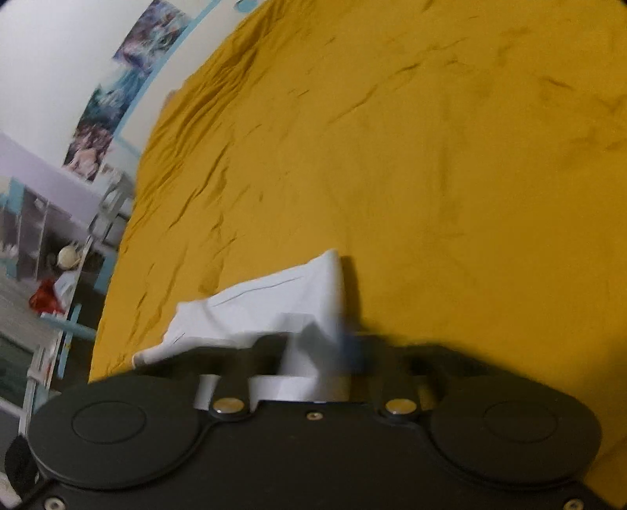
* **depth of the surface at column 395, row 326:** 14.7 cm
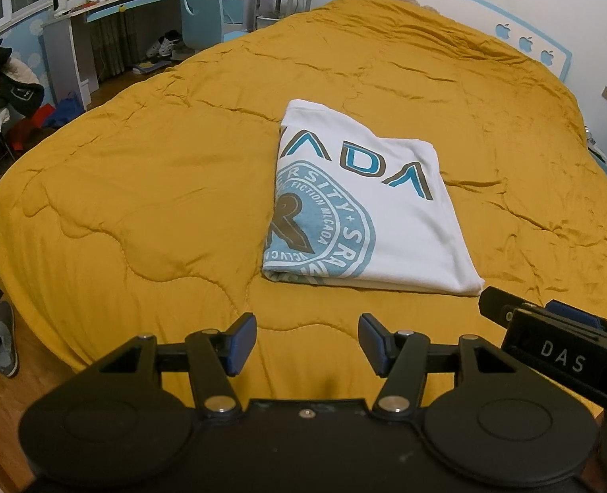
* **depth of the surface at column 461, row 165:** 49.6 cm
